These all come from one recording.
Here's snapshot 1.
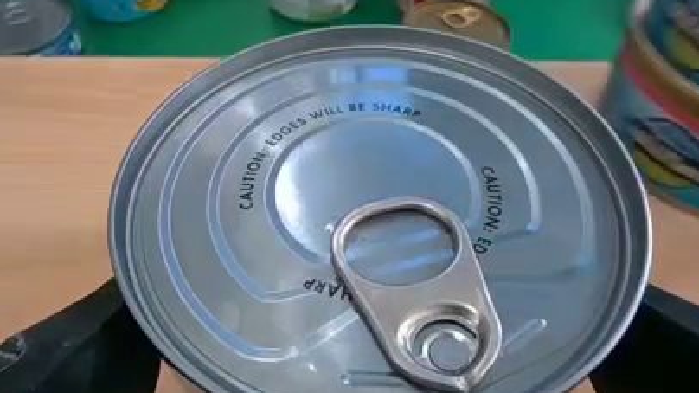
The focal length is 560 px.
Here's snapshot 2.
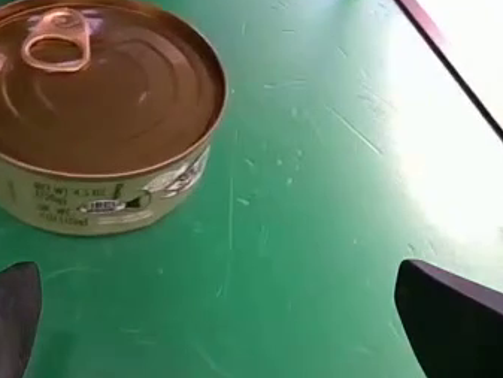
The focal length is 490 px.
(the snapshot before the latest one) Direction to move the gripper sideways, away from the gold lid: left.
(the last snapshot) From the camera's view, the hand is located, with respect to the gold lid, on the right.
